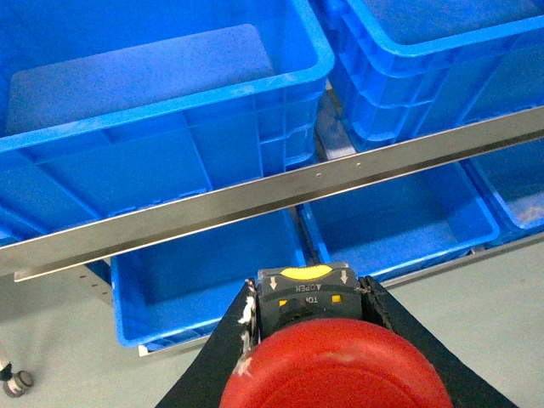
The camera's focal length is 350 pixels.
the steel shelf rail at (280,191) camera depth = 451 mm
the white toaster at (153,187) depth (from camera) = not in frame
